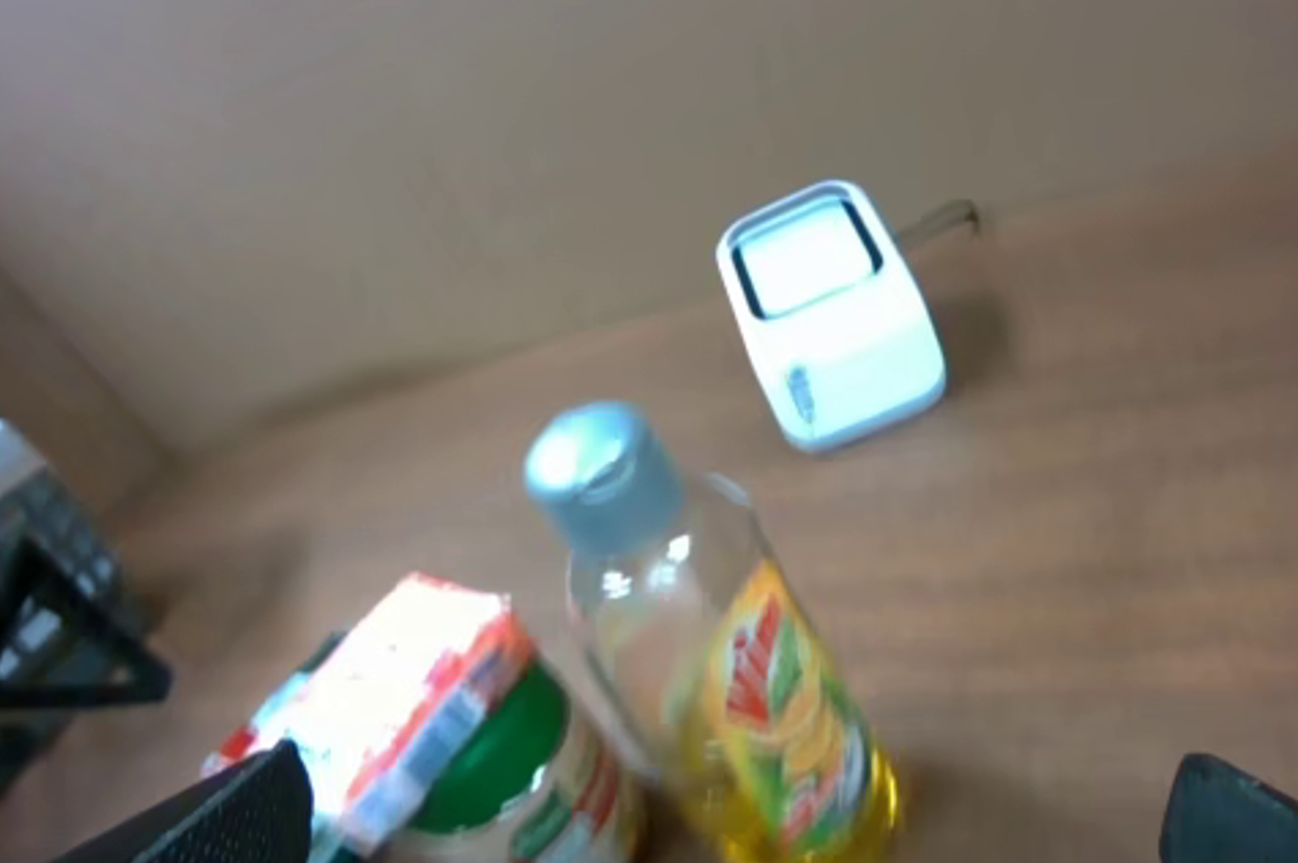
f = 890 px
Input: If this image loads line by line from the top down, which of the white barcode scanner or the green-lidded jar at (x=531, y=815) appears on screen first?
Output: the white barcode scanner
Input: Suppose a person claims the white barcode scanner is farther from the lens than the green-lidded jar. Is that person wrong or right?
Output: right
Input: Towing the white barcode scanner and the green-lidded jar away from the lens together, is the white barcode scanner the trailing one?
Output: no
Input: Which side of the green-lidded jar, right or left in the camera view, faces away from the white barcode scanner?
Output: left
Input: Turn this photo 90° to the right: does the green-lidded jar end up above or below the white barcode scanner?
Output: above
